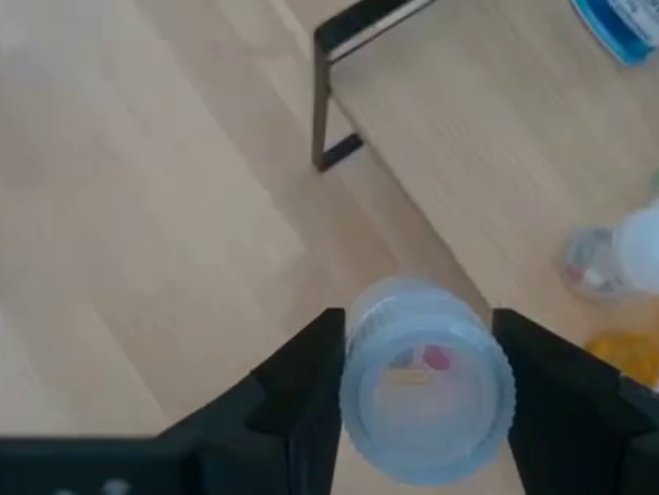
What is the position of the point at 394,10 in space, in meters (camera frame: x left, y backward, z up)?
(-0.026, -0.194, 0.093)

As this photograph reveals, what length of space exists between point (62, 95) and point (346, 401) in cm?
36.8

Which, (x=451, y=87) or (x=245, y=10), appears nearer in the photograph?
(x=451, y=87)

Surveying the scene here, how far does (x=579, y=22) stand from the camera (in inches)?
9.10

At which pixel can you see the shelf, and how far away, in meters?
(515, 137), 0.224 meters

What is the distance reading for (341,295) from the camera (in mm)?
361

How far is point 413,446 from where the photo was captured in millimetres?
93

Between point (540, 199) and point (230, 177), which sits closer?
point (540, 199)

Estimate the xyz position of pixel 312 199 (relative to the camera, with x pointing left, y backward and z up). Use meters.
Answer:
(0.012, -0.368, 0.035)

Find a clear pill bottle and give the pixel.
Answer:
[414,382]

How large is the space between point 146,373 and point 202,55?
0.23 meters

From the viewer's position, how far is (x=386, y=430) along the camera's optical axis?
0.09m

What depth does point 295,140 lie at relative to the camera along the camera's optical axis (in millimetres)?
373

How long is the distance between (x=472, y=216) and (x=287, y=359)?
0.16m

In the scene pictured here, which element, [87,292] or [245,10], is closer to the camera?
[87,292]

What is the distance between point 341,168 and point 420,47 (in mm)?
151

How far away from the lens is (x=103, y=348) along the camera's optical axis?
35.6 cm

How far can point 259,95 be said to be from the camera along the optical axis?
376 millimetres

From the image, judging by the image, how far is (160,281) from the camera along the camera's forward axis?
0.36m
